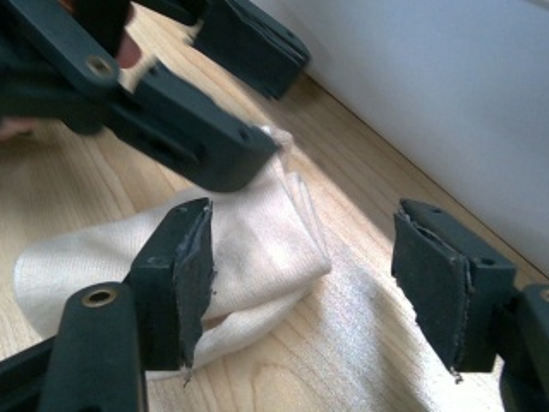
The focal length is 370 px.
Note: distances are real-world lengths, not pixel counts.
Straight-line distance, the spot at pixel (36, 157) to the spot at pixel (235, 103): 100mm.
From the look of it, the spot at pixel (441, 100) is 112mm from the camera.
The vector from the spot at pixel (441, 100) to the spot at pixel (355, 212) has a length of 49mm.
